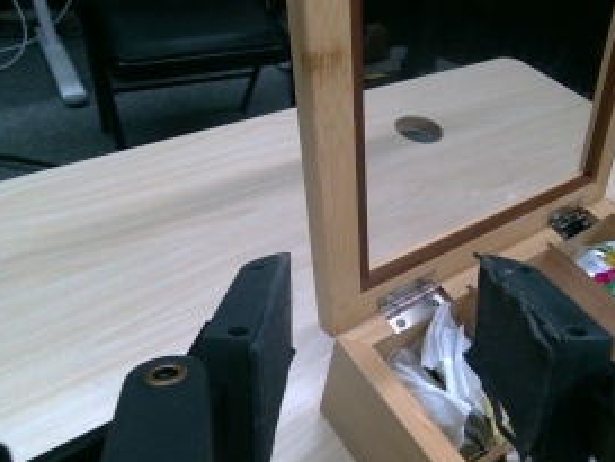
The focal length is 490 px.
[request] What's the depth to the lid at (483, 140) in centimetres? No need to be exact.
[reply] The depth is 25 cm.
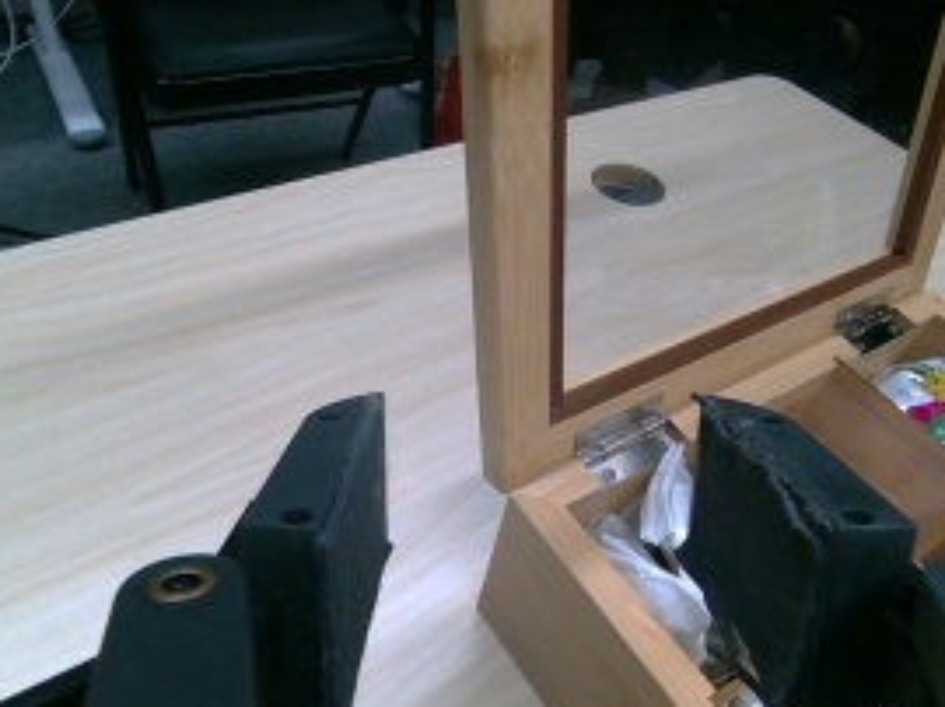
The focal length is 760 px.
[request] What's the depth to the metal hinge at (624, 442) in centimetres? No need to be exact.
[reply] The depth is 25 cm.
